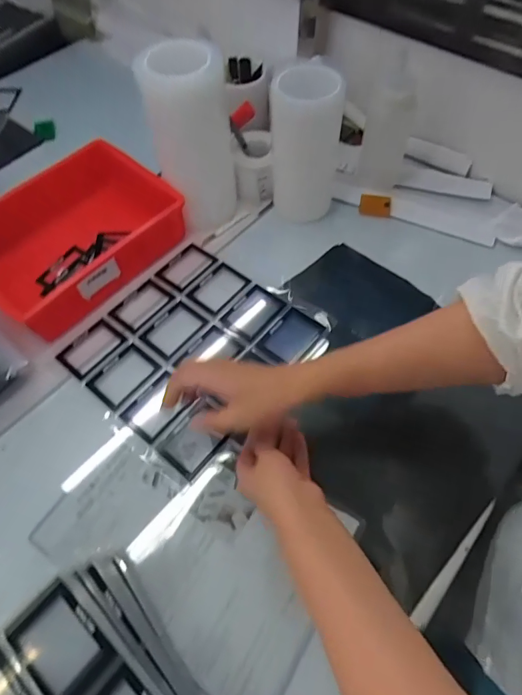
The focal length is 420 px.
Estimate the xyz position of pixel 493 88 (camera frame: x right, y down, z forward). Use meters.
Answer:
(0.333, -0.372, 0.604)

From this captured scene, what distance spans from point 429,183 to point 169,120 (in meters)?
0.45

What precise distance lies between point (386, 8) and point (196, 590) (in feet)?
2.75

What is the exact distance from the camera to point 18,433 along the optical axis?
1.762 feet

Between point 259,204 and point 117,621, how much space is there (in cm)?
62.4

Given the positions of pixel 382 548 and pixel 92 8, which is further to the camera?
pixel 92 8

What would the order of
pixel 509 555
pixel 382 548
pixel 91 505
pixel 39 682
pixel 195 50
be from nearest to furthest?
pixel 39 682
pixel 509 555
pixel 91 505
pixel 195 50
pixel 382 548

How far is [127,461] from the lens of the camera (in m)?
0.51

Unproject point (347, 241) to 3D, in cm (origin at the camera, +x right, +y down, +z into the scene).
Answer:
(14.4, -17.7, 70.2)

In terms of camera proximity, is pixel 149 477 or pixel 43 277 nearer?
pixel 149 477

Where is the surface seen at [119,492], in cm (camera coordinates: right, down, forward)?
(-16.6, 17.0, 49.6)

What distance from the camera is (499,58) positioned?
588mm

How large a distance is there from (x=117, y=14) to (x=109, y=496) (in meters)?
1.15

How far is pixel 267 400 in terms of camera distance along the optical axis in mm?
401

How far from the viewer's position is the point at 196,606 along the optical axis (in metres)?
0.44

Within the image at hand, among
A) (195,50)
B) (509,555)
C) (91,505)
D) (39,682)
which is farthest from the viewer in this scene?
(195,50)

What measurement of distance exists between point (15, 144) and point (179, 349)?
0.62 metres

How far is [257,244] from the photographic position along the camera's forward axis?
0.68 meters

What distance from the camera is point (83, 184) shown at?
0.68 m

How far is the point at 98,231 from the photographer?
0.71 metres

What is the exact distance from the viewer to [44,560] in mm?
449

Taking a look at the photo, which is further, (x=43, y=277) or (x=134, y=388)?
(x=43, y=277)

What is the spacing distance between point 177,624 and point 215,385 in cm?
24.5
